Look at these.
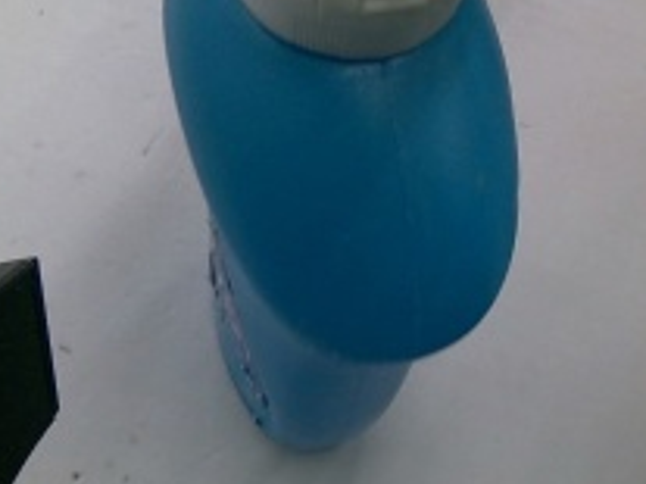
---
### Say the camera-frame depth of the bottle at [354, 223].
9.6 cm

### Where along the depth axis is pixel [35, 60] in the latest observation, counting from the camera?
28.8 cm

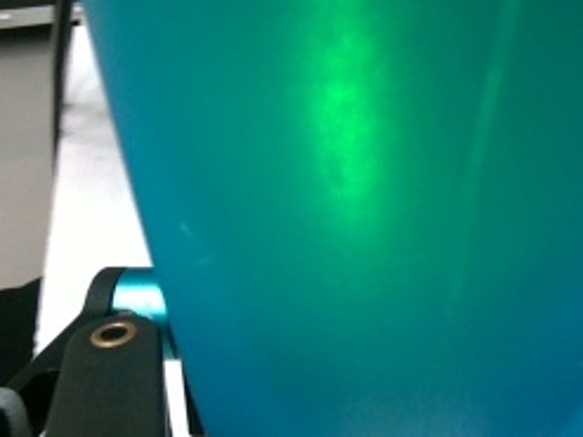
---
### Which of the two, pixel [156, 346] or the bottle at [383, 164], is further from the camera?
Pixel [156, 346]

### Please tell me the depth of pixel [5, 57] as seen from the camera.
188.0 cm

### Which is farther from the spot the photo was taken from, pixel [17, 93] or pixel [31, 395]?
Pixel [17, 93]

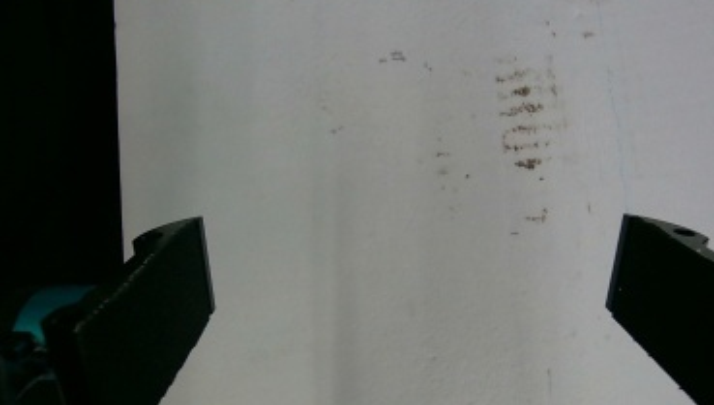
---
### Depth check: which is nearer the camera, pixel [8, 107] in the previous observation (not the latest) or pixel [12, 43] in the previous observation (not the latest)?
Pixel [8, 107] in the previous observation (not the latest)

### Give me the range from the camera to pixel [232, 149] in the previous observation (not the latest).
4.4 cm

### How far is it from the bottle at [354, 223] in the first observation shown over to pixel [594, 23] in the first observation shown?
27.8 cm

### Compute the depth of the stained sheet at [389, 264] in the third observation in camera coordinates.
24.5 cm

